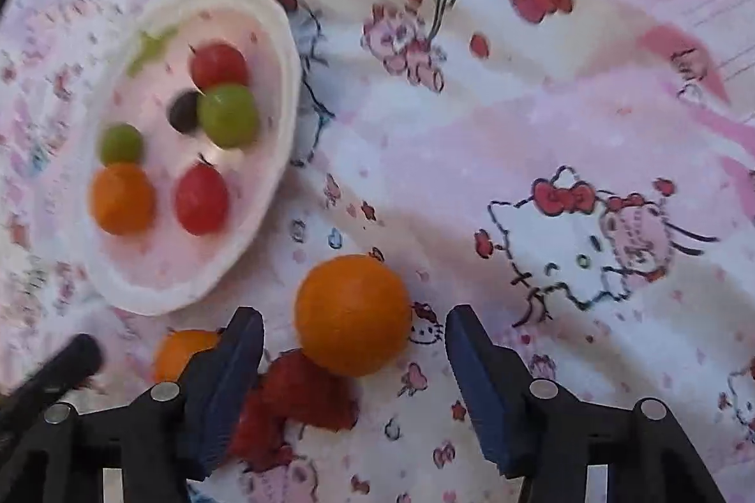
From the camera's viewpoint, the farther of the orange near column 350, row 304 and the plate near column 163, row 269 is the plate.
